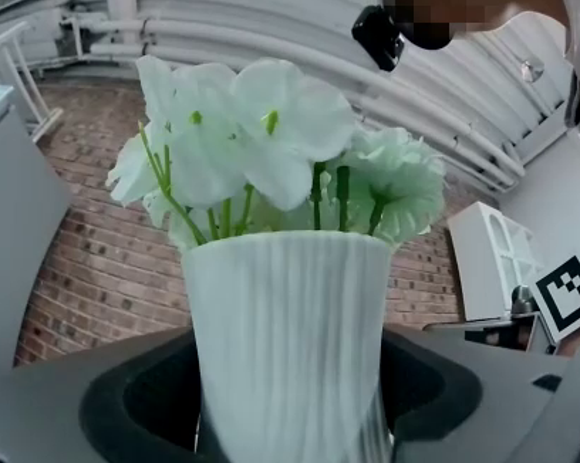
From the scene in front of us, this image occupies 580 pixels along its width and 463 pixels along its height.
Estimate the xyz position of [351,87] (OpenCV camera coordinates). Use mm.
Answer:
(414, -951, 1222)

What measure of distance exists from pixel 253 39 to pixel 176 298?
1.381 metres

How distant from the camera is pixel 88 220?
2.399ft

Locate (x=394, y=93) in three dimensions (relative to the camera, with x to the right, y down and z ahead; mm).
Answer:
(694, -906, 1177)

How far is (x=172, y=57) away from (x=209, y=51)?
0.241 metres

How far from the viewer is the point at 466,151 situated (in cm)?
145.0

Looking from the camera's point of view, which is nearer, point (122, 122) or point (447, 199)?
point (122, 122)

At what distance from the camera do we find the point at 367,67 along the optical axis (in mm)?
1335

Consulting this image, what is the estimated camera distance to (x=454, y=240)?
1225mm

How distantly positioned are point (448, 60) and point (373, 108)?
0.805m

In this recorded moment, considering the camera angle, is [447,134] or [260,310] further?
[447,134]

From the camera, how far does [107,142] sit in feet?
2.945

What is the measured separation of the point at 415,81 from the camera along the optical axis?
4.411ft

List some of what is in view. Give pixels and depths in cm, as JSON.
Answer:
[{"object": "white ribbed vase", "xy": [290, 388], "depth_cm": 5.6}]

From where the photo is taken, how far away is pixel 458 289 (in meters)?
1.159

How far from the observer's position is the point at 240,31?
921mm

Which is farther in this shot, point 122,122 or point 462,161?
point 462,161

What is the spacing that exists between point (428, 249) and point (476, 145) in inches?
44.32
